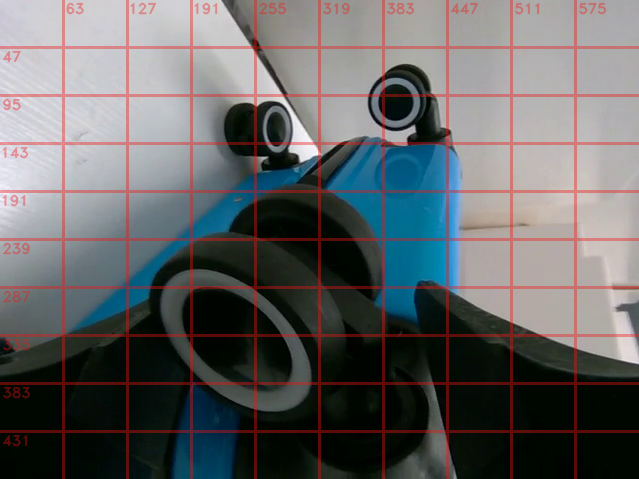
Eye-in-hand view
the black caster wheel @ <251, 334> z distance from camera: 3.8 inches
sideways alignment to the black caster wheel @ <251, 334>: 0.5 inches left
